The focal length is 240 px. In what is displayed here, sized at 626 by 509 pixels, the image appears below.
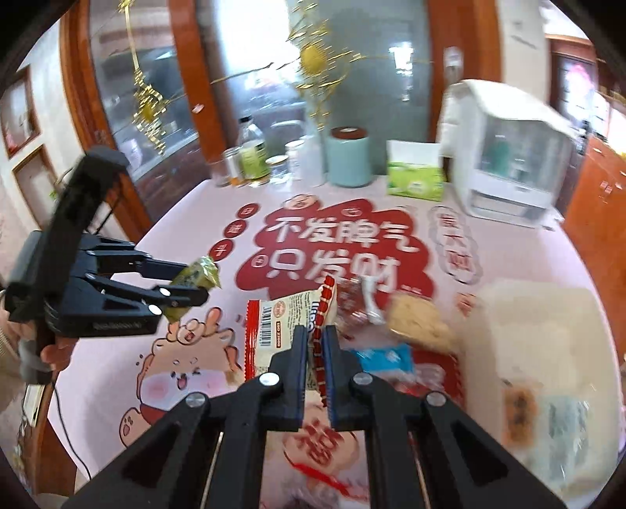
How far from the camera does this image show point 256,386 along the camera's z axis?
7.3 cm

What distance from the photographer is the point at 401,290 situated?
1.096 feet

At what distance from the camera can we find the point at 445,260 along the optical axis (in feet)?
1.186

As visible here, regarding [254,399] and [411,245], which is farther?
[411,245]

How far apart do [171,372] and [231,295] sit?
156 mm

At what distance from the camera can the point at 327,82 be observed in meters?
0.462

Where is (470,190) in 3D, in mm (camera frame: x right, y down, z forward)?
(317, -159, 390)

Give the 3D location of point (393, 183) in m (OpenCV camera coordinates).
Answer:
(0.175, -0.190, 0.486)

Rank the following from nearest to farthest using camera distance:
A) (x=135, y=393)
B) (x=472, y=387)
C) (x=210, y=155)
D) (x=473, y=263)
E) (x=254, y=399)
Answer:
1. (x=254, y=399)
2. (x=472, y=387)
3. (x=135, y=393)
4. (x=473, y=263)
5. (x=210, y=155)

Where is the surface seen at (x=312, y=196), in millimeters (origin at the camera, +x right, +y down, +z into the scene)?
(-4, -171, 544)

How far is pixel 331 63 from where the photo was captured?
42.2 centimetres

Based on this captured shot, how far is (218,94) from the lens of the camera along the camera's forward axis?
52.1cm

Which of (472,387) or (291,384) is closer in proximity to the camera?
(291,384)

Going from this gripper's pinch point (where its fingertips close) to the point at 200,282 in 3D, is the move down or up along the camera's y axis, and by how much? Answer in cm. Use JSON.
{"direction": "up", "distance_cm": 2.5}

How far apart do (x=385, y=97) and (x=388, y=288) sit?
478mm

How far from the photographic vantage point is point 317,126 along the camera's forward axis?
55.4cm

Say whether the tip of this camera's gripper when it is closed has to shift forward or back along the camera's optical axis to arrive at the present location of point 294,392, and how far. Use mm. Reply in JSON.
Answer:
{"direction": "back", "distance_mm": 54}

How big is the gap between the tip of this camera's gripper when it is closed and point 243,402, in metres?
0.069

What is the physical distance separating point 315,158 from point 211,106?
367mm

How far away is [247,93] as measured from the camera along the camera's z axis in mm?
513

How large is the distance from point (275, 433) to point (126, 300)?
205mm

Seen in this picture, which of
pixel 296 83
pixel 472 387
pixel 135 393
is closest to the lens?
pixel 472 387

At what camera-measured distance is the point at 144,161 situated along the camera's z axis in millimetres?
1136

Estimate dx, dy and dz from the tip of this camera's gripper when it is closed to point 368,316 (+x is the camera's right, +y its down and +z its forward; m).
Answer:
(0.067, 0.023, 0.162)

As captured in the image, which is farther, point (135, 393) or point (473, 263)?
point (473, 263)

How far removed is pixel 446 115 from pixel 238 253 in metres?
0.540

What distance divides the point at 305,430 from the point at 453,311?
250mm
